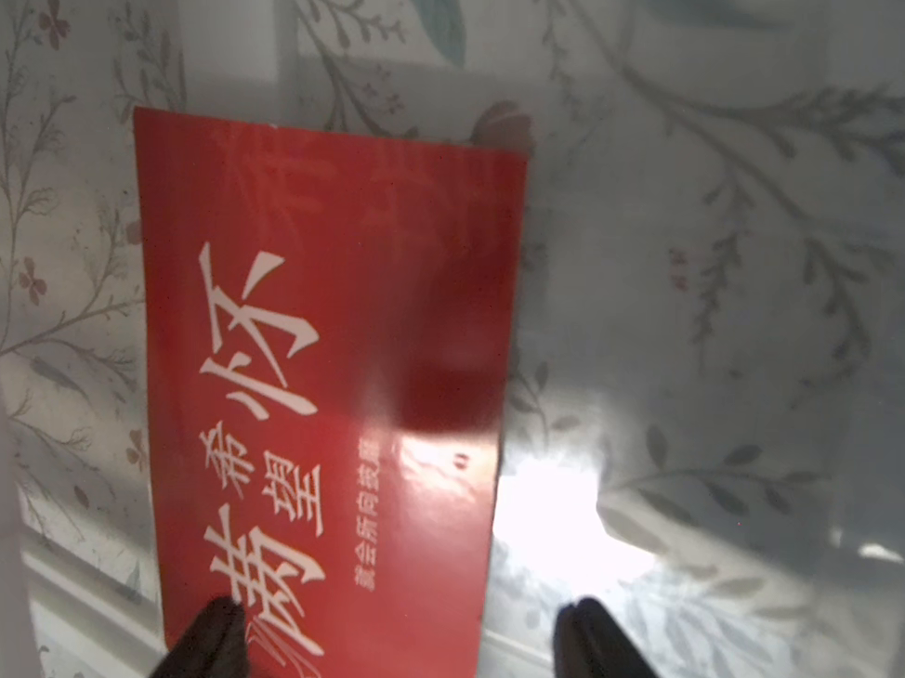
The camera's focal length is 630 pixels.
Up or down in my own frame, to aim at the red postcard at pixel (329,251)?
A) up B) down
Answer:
A
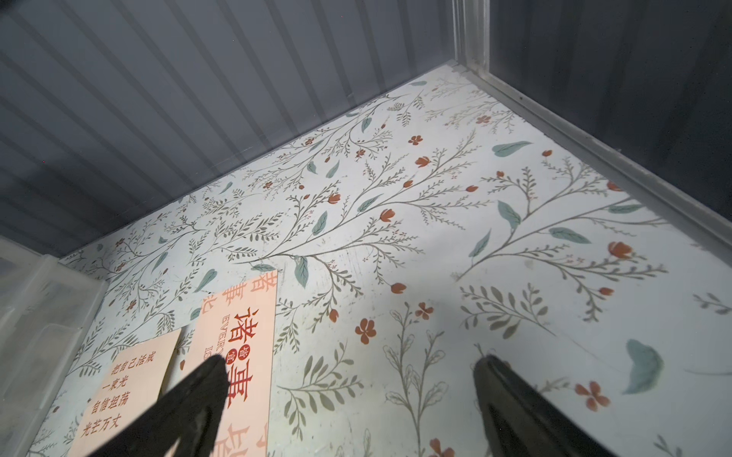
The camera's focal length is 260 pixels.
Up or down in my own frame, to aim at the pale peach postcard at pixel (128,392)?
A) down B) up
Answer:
A
